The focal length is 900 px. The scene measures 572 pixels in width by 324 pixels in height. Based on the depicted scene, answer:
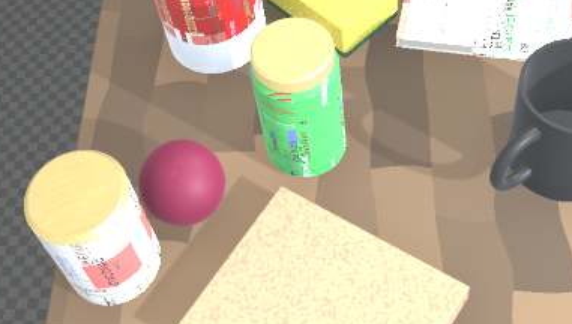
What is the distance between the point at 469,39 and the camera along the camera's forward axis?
0.76 m

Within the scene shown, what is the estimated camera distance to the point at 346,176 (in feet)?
2.34

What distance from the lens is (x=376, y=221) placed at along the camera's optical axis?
691 mm

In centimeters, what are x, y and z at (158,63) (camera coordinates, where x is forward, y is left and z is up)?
(79.1, 11.3, 8.7)

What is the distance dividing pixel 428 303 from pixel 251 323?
0.12 m

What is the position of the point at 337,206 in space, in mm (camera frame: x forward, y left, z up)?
(700, -38, -34)

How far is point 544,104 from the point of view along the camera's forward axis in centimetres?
71.2

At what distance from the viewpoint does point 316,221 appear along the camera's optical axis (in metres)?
0.67

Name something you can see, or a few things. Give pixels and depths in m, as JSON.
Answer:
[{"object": "can", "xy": [93, 227], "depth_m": 0.584}, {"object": "ball", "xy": [182, 182], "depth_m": 0.652}]

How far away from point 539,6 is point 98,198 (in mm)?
404

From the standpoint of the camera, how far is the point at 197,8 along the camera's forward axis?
0.71 metres

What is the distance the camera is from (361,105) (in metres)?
0.75

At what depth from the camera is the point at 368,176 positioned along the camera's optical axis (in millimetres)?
711
